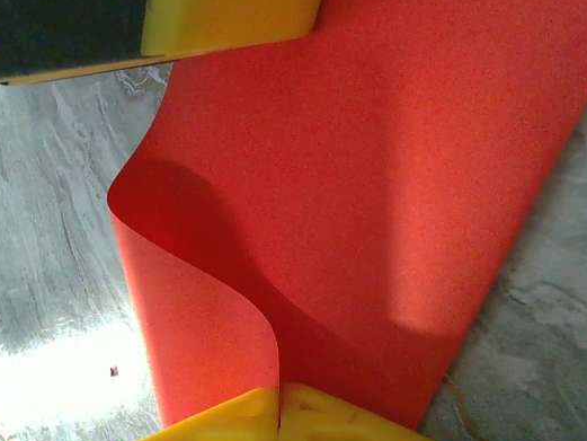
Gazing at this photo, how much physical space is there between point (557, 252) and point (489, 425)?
29 mm

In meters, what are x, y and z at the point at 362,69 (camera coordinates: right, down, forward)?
(0.012, -0.027, 0.079)

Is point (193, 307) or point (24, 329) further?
point (24, 329)

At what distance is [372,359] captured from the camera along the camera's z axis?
3.15 inches

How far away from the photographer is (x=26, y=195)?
8.30 inches

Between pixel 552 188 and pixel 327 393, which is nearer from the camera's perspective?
pixel 552 188

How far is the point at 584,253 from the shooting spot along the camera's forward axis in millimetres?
60

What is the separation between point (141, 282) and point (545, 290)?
0.369 ft

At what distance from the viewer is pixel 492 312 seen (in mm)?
68

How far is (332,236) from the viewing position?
85 millimetres

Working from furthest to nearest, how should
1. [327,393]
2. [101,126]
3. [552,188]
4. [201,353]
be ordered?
1. [101,126]
2. [201,353]
3. [327,393]
4. [552,188]

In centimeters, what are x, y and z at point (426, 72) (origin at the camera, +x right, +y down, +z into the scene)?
(2.1, -2.3, 7.1)

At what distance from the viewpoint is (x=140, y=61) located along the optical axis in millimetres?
64

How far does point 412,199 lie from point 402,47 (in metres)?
0.025

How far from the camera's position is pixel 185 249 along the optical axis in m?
0.121

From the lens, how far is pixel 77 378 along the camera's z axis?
0.177m

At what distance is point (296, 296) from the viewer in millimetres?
92

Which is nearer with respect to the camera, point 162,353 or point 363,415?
point 363,415

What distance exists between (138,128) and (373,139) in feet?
0.285

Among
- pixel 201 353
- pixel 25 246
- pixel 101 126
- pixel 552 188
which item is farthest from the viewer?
pixel 25 246

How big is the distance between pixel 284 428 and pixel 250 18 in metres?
0.066

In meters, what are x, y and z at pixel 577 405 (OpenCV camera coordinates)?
(0.039, 0.026, 0.061)

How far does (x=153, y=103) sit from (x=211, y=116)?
3.0 cm
